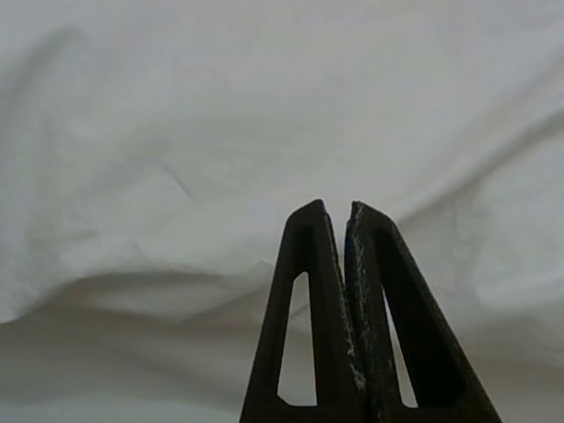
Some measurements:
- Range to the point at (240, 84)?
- around 26.0 centimetres
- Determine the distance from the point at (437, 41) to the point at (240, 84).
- around 9.4 centimetres
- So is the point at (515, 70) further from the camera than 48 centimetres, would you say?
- no
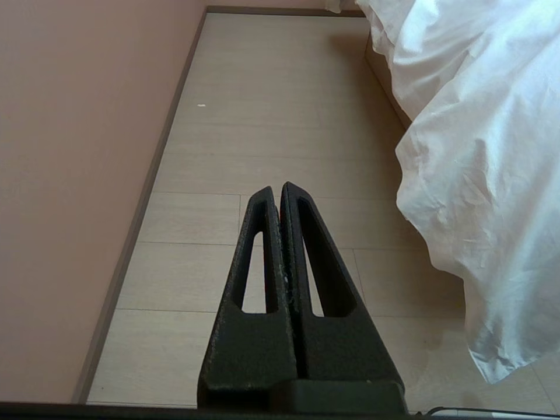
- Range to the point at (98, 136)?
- around 70.0 centimetres
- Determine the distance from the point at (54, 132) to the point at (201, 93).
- around 103.1 centimetres
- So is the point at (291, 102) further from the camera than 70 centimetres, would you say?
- yes
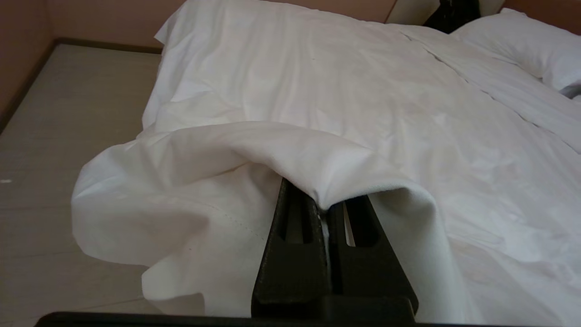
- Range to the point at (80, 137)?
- around 134.6 centimetres
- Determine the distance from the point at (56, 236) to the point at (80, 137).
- around 54.3 centimetres
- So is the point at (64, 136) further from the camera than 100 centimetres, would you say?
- yes
